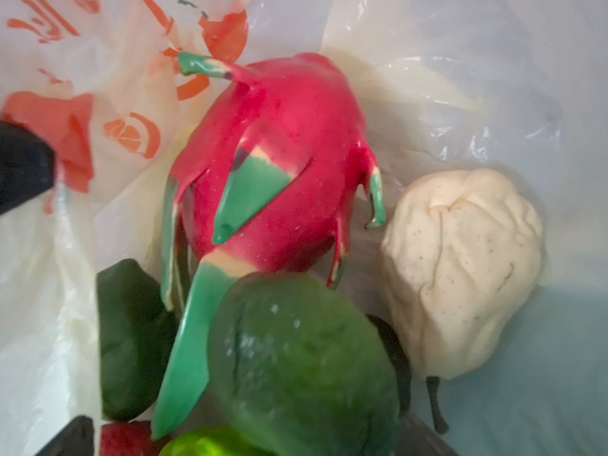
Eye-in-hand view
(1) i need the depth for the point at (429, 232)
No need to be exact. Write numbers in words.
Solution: fifteen centimetres
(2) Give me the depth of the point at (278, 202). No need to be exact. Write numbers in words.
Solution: fourteen centimetres
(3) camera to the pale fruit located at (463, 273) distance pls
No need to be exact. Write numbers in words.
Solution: fifteen centimetres
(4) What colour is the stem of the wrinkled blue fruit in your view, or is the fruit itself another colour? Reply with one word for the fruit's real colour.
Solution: Cream
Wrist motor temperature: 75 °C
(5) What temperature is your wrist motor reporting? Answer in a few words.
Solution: 75 °C
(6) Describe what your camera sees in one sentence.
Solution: A pink dragon fruit with green-tipped scales, a wrinkled cream-coloured fruit with a dark stem and several green items sit in a whitish plastic bag with orange-red printing.
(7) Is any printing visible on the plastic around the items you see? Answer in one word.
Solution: Yes
